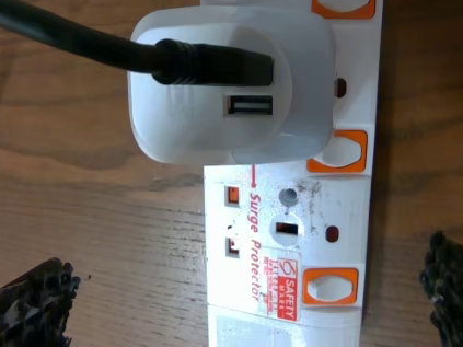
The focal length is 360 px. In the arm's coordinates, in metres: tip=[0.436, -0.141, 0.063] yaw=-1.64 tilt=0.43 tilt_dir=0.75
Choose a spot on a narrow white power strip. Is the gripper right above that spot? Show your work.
Narrow white power strip: at (286, 209)
Where the gripper would land: (271, 221)
Error right in the image ≈ 0.006 m
Error up in the image ≈ 0.005 m
Image right, in the arm's axes = (cos(yaw), sin(yaw)) = (cos(-1.64), sin(-1.64)) = (-0.069, -0.998)
Image up, in the arm's axes = (-sin(yaw), cos(yaw)) = (0.998, -0.069)
Move = error right × image right + error up × image up = 0.006 × (-0.069, -0.998) + 0.005 × (0.998, -0.069) = (0.005, -0.006) m
New position = tip + move = (0.436, -0.141) + (0.005, -0.006) = (0.441, -0.147) m
Distance to move = √(0.005² + (-0.006)²) = 0.008 m
Lined up (within 0.02 m)? 0.008 < 0.02, so yes
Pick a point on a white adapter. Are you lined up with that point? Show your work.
White adapter: at (218, 124)
Where the gripper would land: (271, 221)
Error right in the image ≈ -0.009 m
Error up in the image ≈ 0.039 m
Image right, in the arm's axes = (cos(yaw), sin(yaw)) = (cos(-1.64), sin(-1.64)) = (-0.069, -0.998)
Image up, in the arm's axes = (-sin(yaw), cos(yaw)) = (0.998, -0.069)
Move = error right × image right + error up × image up = -0.009 × (-0.069, -0.998) + 0.039 × (0.998, -0.069) = (0.040, 0.006) m
New position = tip + move = (0.436, -0.141) + (0.040, 0.006) = (0.476, -0.135) m
Distance to move = √(0.040² + 0.006²) = 0.040 m
Lined up (within 0.02 m)? 0.040 ≥ 0.02, so no
